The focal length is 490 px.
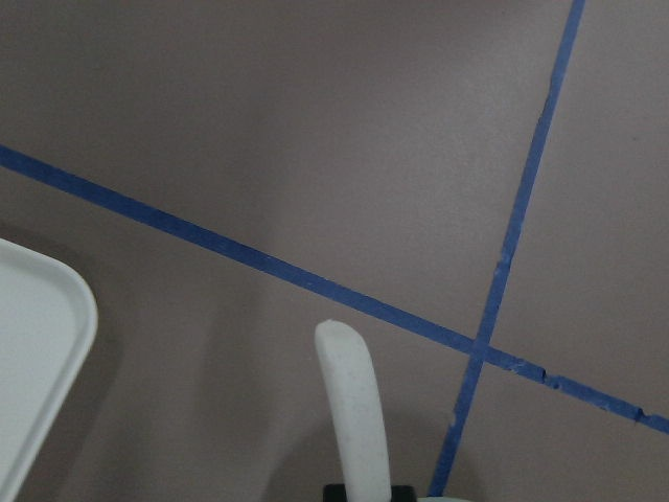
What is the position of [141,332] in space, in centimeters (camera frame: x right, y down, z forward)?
(-10.0, 4.0, 25.1)

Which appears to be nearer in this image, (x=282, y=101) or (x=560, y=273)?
(x=282, y=101)

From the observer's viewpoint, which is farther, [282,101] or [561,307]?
[561,307]

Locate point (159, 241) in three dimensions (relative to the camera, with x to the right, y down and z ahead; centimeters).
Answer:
(-9.3, -0.7, 25.9)

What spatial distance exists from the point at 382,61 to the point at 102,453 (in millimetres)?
272

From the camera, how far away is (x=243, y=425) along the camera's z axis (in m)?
0.258

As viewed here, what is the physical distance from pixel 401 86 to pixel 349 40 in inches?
1.70

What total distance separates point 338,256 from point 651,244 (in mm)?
230

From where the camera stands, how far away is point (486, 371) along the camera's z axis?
298 mm

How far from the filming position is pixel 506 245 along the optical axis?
0.312 metres

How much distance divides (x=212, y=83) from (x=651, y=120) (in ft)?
1.027

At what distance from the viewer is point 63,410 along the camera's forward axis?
9.33 inches

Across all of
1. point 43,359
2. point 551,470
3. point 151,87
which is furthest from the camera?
point 551,470

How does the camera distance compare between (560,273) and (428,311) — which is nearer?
(428,311)

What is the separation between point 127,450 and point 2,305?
0.305 feet

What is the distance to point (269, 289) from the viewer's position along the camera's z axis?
10.65 inches

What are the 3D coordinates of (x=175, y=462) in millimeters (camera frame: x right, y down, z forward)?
(-81, 106, 247)

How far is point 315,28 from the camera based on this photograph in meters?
0.298

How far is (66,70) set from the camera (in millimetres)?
259

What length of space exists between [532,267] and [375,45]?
174mm

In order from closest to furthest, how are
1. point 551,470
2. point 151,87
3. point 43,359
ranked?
point 43,359
point 151,87
point 551,470

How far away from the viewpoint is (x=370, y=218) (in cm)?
29.1

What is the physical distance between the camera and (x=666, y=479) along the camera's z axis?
0.322 metres
